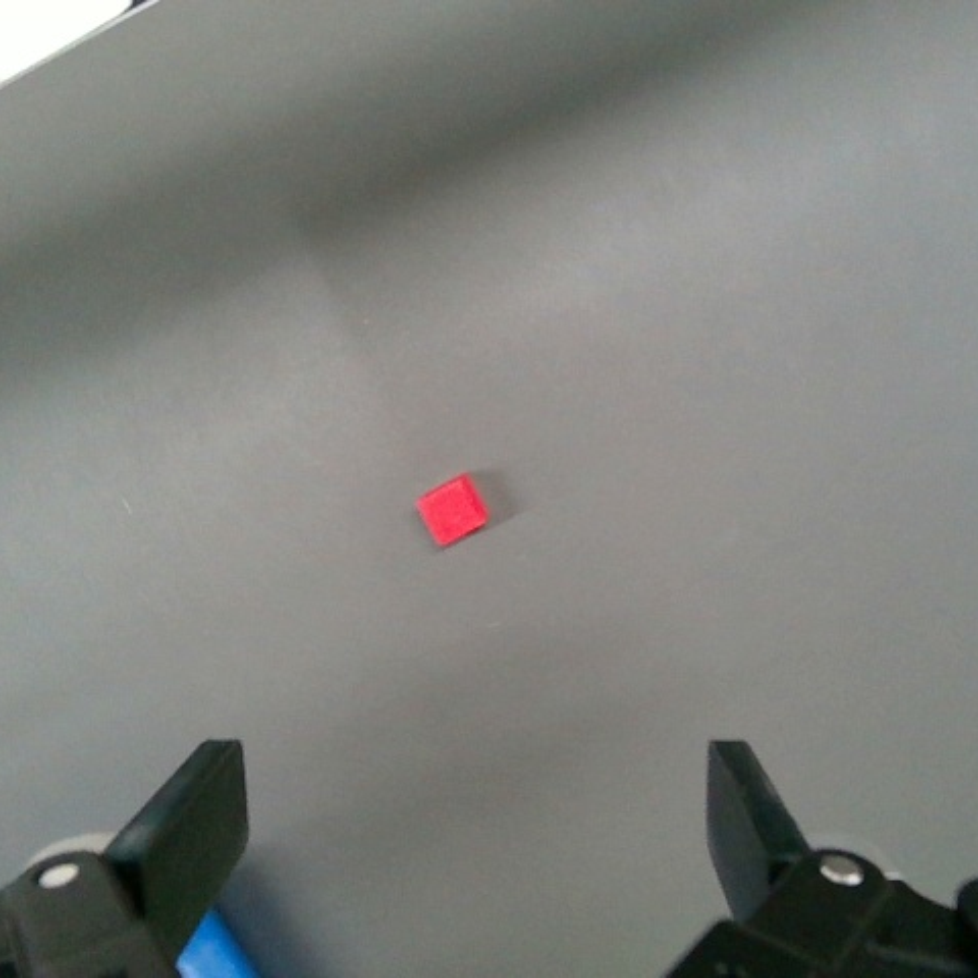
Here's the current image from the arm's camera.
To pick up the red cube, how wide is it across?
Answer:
46 mm.
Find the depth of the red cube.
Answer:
583 mm.
